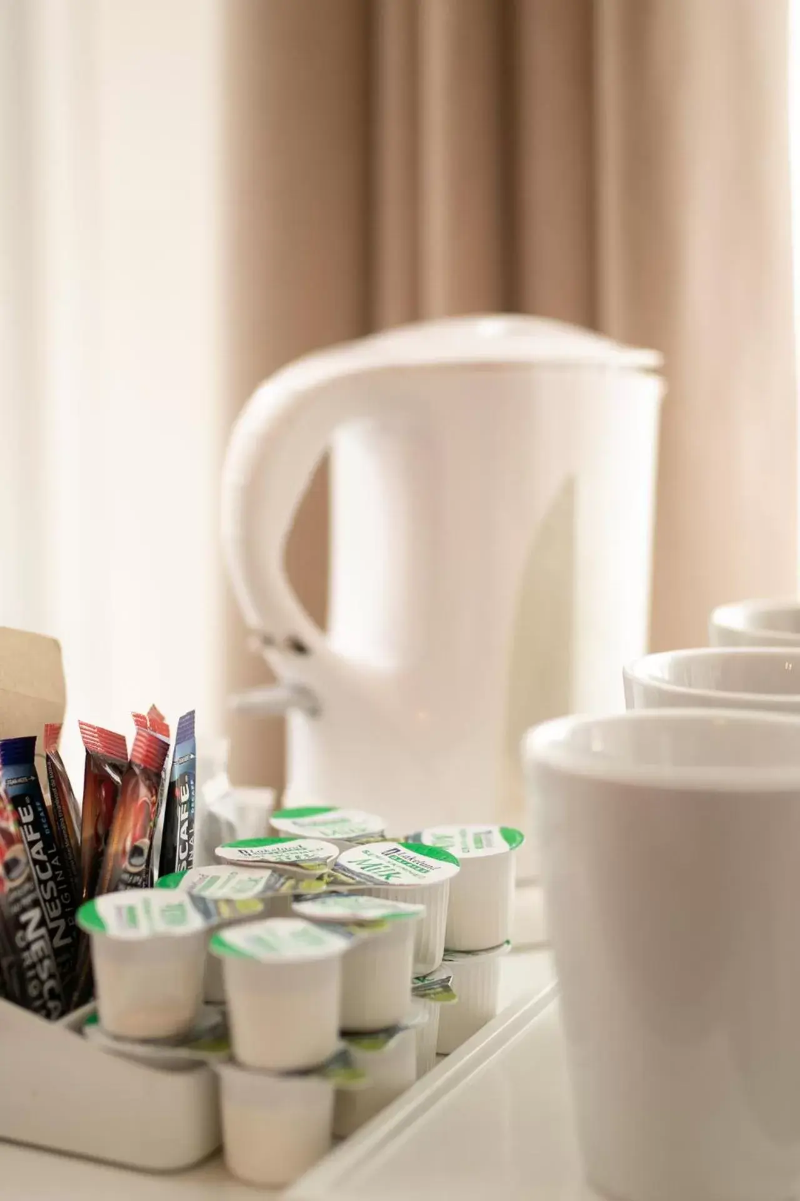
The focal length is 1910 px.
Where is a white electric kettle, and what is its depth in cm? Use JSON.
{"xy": [446, 552], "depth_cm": 71.9}
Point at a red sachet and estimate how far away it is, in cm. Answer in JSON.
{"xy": [99, 799], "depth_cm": 54.7}
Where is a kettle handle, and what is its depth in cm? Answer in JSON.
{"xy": [275, 501], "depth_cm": 72.3}
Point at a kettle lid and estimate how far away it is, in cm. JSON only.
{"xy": [503, 345], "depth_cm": 72.6}
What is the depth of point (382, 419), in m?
0.720
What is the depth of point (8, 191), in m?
0.889
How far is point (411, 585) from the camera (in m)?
0.724
